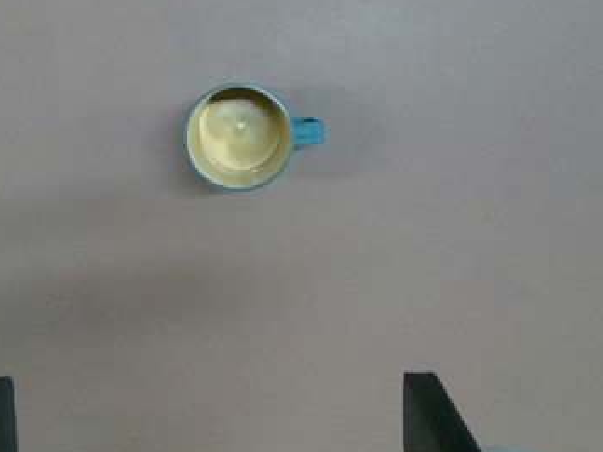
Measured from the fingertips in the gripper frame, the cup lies 1cm to the right, 2cm up and 42cm forward.
